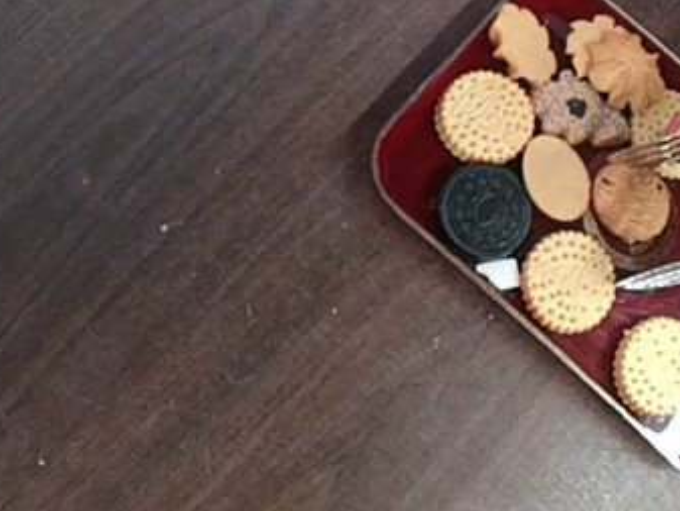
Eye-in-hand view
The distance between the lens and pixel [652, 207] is 31.8 cm.
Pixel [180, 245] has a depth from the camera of 32.0 cm.
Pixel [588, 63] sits 32.2 cm from the camera.
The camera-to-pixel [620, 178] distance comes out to 32.0 cm.
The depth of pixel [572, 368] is 31.1 cm.
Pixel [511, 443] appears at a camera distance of 30.5 cm.
